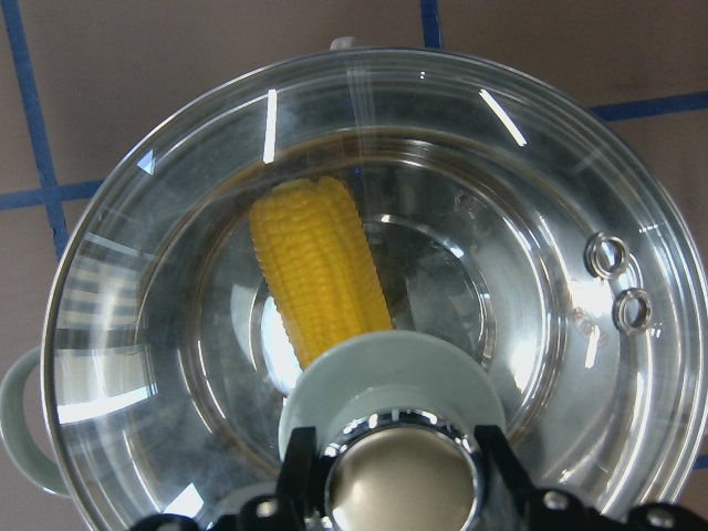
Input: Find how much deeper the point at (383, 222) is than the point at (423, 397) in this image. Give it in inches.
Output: I'd say 4.8 inches.
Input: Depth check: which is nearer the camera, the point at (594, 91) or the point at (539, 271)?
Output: Looks like the point at (539, 271).
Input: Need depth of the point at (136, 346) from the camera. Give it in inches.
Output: Its depth is about 8.4 inches.
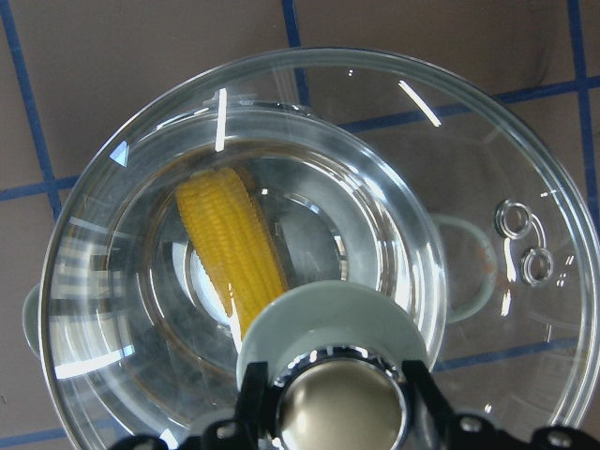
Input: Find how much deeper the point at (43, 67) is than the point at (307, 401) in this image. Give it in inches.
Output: I'd say 9.7 inches.
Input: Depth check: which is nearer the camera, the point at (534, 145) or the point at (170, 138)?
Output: Looks like the point at (534, 145).
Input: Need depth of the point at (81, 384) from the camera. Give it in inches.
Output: Its depth is about 7.8 inches.
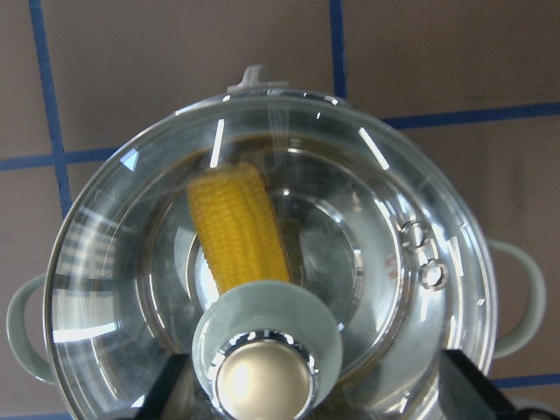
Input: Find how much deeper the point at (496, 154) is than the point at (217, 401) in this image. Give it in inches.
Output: I'd say 6.4 inches.
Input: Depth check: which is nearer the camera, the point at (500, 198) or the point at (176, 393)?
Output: Looks like the point at (176, 393).
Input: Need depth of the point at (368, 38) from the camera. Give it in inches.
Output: Its depth is about 12.4 inches.
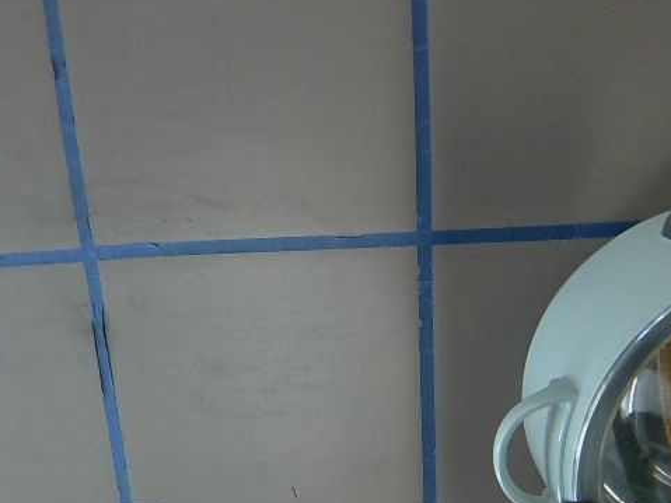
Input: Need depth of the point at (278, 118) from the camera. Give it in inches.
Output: Its depth is about 17.1 inches.
